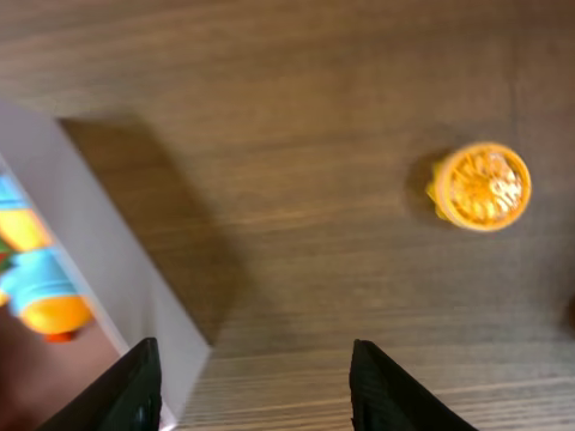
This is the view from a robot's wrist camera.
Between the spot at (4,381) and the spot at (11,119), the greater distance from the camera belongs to the spot at (4,381).
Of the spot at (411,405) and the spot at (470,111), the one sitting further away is the spot at (470,111).
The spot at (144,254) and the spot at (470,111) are 0.23 metres apart.
